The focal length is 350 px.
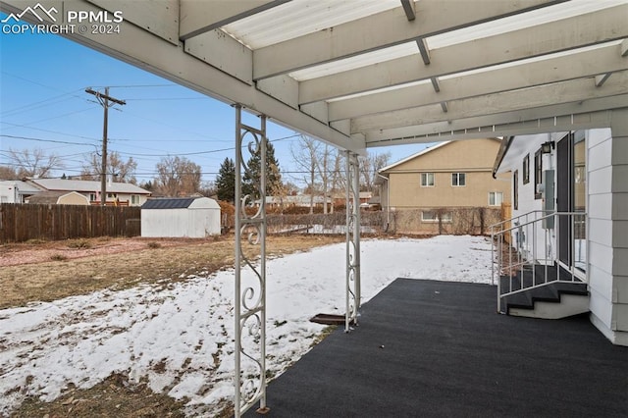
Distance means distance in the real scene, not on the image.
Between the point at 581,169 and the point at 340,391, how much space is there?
412cm

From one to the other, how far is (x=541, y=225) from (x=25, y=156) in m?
27.0

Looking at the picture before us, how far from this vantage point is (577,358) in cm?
300

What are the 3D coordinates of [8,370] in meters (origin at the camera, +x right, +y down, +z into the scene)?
(-2.73, 1.44, 3.10)

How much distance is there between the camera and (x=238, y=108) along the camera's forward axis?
208 centimetres

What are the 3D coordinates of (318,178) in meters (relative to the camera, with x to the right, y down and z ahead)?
(0.30, -2.11, 23.70)

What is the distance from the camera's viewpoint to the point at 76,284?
6527 millimetres

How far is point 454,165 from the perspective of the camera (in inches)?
711

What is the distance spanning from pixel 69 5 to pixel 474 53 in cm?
200

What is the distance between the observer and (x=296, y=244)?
1309 cm

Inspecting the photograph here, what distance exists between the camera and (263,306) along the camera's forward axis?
2271 millimetres

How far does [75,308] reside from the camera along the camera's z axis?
4977 millimetres

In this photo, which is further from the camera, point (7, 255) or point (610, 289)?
point (7, 255)

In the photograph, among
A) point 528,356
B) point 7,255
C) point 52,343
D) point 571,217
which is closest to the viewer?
point 528,356

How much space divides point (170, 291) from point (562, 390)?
5438mm

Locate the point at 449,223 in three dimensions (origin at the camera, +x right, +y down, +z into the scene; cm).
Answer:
(618, 65, 1578)

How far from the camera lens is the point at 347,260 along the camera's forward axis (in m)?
3.75

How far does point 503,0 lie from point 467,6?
143 millimetres

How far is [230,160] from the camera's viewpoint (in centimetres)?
3047

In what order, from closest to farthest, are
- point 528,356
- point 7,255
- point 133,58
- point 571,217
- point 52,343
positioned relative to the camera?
point 133,58
point 528,356
point 52,343
point 571,217
point 7,255

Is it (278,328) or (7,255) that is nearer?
(278,328)

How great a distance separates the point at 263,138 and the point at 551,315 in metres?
4.01

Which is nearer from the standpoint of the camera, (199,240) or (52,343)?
(52,343)
